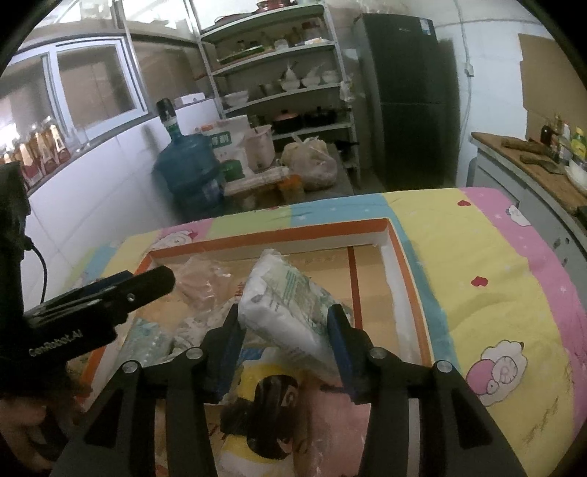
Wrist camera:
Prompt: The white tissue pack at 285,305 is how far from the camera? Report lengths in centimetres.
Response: 10.4 cm

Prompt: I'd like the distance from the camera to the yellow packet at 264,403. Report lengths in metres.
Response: 0.103 m

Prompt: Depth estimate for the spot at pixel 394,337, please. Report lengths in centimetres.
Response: 14.5 cm

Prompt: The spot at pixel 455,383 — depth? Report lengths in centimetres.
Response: 5.3 cm

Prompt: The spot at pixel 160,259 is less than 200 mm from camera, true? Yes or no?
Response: no

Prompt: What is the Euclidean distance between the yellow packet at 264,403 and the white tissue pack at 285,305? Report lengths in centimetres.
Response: 5.9 cm

